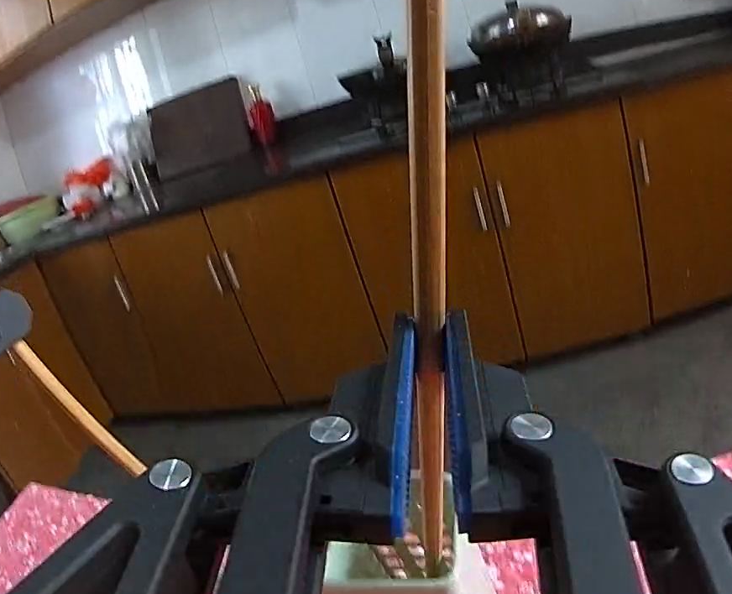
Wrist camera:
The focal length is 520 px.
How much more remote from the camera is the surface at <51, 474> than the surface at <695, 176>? It's 1.1 feet deeper.
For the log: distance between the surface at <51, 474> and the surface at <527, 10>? My estimate is 6.9 feet.
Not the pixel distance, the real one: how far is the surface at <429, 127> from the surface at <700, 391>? approx 4.5 feet
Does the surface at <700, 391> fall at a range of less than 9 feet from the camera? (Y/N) Y
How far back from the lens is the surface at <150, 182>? Depth: 6.3 feet.
